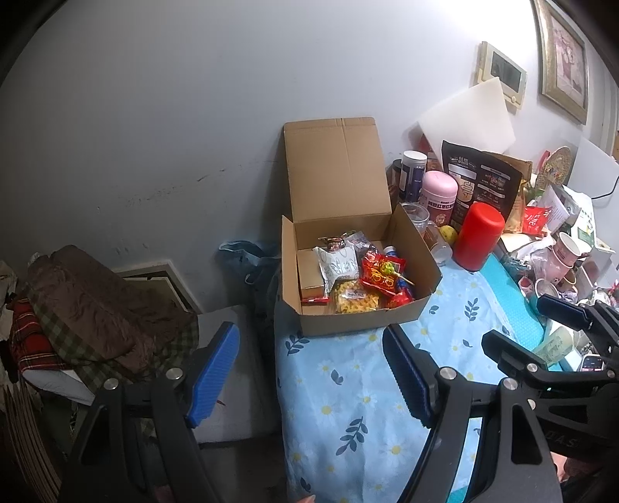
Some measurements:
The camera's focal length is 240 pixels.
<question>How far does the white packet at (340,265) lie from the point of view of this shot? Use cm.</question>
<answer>Around 44.6 centimeters.</answer>
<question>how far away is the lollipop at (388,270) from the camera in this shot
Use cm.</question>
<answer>I'd say 44.2 centimeters.</answer>
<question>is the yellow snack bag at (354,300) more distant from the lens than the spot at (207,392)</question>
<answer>Yes</answer>
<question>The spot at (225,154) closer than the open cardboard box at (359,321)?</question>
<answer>No</answer>
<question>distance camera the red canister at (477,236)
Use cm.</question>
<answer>Maybe 43.6 centimeters.</answer>
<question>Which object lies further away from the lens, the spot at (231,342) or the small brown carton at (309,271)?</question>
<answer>Looks like the small brown carton at (309,271).</answer>
